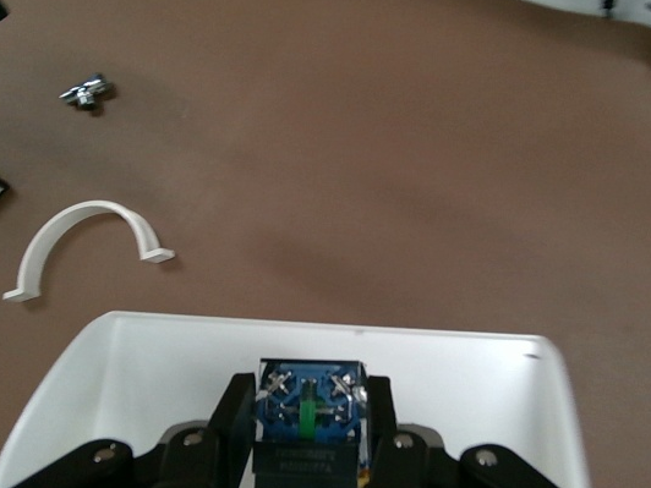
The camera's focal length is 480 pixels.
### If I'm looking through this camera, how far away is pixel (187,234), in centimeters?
Pixel (187,234) sits about 54.6 centimeters away.

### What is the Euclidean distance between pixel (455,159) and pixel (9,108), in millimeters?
Somewhere around 601 millimeters.

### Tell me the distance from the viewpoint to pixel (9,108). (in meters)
About 0.656 meters.

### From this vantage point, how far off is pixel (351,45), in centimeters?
Close to 56.0 centimeters.

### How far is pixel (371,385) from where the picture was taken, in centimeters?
It's about 14.8 centimeters away.

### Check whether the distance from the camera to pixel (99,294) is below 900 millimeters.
yep

